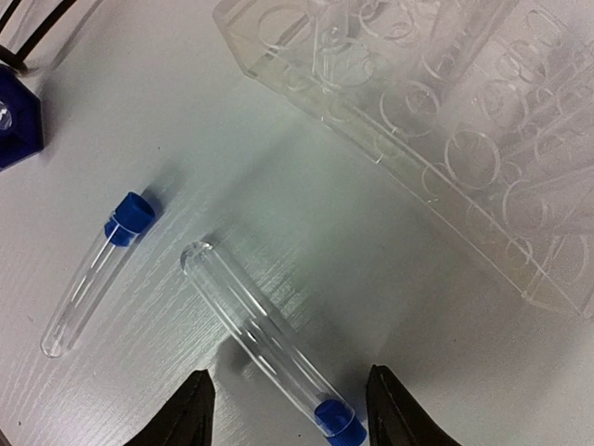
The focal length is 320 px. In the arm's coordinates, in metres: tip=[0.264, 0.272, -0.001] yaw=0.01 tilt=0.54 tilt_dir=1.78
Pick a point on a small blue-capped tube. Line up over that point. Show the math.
Small blue-capped tube: at (133, 217)
Going straight down, the gripper lands at: (289, 380)
Offset right in the picture ≈ -0.050 m
Offset up in the picture ≈ 0.055 m
Picture right, in the arm's axes = (cos(yaw), sin(yaw)) = (cos(0.01), sin(0.01)) = (1.000, 0.010)
Picture up, in the arm's axes = (-sin(yaw), cos(yaw)) = (-0.010, 1.000)
Move = offset right · picture right + offset up · picture up = -0.050 · (1.000, 0.010) + 0.055 · (-0.010, 1.000) = (-0.051, 0.054) m
New position = tip + move = (0.264, 0.272) + (-0.051, 0.054) = (0.213, 0.326) m
Length of the move = √((-0.051)² + 0.054²) = 0.074 m
Lined up already (within 0.02 m)? 0.074 ≥ 0.02, so no
